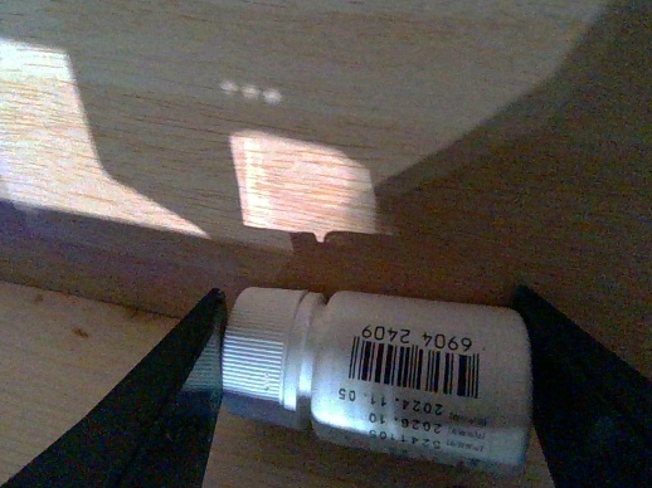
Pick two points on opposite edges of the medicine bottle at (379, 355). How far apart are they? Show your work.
Real size ≈ 2.7 cm
Endpoints: (370, 449), (386, 297)
Size in pixels = √((386 − 370)² + (449 − 297)²) = 153 px
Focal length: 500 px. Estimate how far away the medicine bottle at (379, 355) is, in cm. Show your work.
Distance from the camera = focal length × real size / size in pixels = 500 × 2.7 / 153 = 8.8 cm
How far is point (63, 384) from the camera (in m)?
0.122
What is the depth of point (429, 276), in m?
0.101
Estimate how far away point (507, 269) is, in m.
0.095
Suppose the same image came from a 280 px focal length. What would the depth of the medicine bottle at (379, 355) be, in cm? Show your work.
Distance from the camera = focal length × real size / size in pixels = 280 × 2.7 / 153 = 4.9 cm
